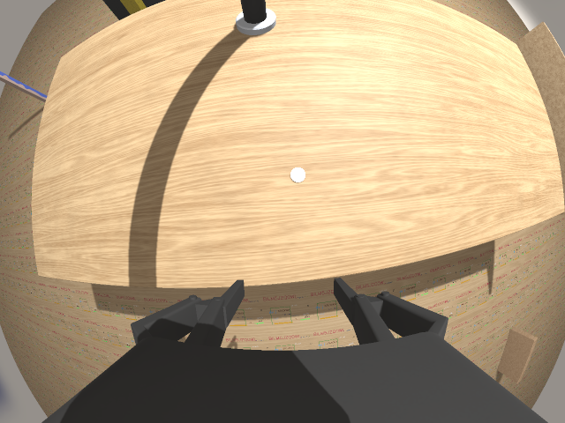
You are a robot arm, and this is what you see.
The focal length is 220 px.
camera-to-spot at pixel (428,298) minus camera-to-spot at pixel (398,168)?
59.7 cm farther.
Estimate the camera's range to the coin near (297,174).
Depth: 36.3 cm.
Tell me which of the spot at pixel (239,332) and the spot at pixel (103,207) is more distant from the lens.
The spot at pixel (239,332) is deeper.
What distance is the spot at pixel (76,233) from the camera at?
That's 36.4 cm.
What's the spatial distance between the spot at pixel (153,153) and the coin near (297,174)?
My estimate is 27.9 cm.
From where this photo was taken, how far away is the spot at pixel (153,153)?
Close to 36.7 cm.
